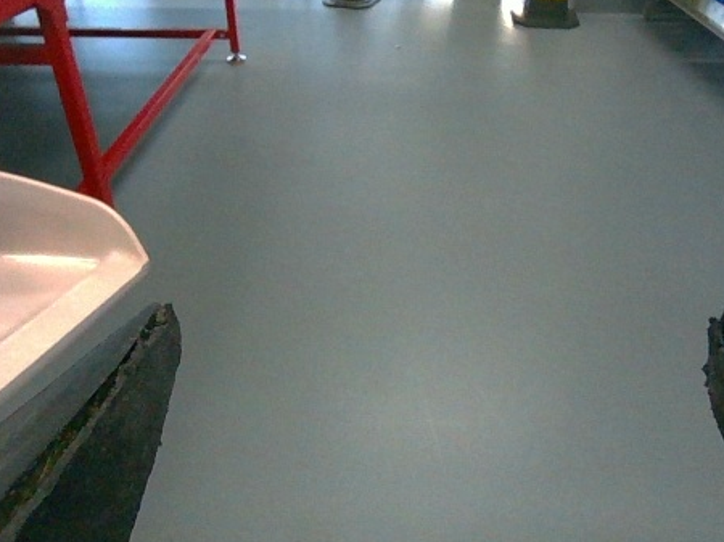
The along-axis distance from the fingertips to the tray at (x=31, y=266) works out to one hundred sixty-three millimetres.
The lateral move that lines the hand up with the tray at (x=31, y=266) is one hundred seventy-seven millimetres to the left.
